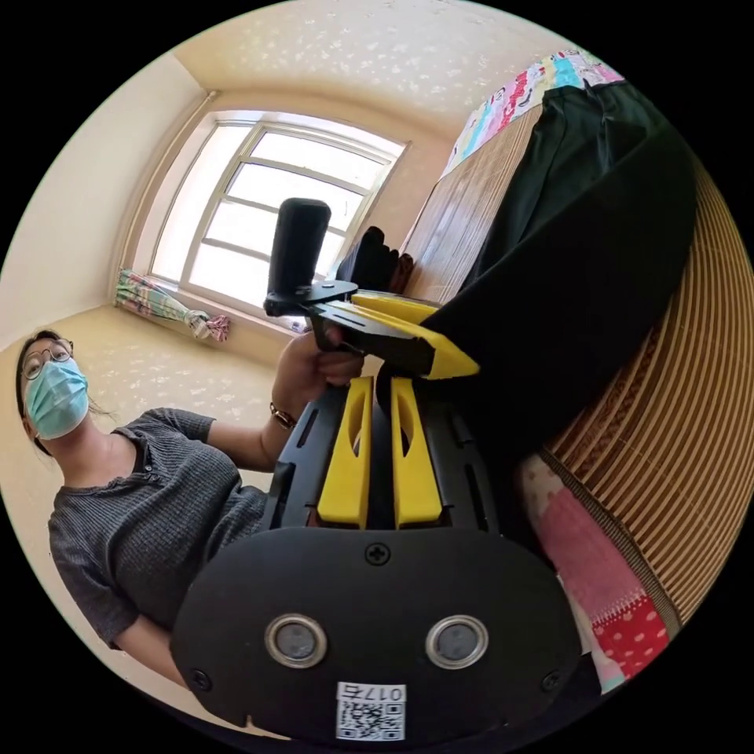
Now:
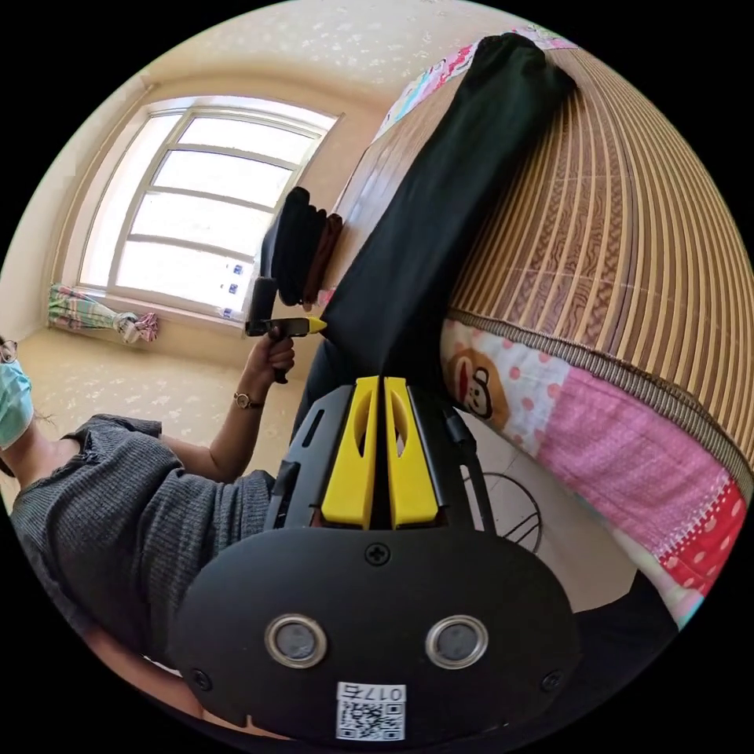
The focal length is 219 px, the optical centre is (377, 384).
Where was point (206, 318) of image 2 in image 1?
[277, 328]
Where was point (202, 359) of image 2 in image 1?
[269, 365]
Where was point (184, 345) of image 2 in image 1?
[254, 349]
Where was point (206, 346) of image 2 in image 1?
[275, 354]
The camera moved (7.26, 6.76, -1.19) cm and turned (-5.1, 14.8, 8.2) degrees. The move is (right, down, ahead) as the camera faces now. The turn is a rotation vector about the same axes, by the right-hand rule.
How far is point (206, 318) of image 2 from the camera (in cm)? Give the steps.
Same point in image 1: (277, 328)
Lens distortion: too large to triangulate
Depth by eye: about 144.7 cm
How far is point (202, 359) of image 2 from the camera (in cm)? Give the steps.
Same point in image 1: (269, 365)
Lens distortion: too large to triangulate
Depth by eye: about 155.9 cm
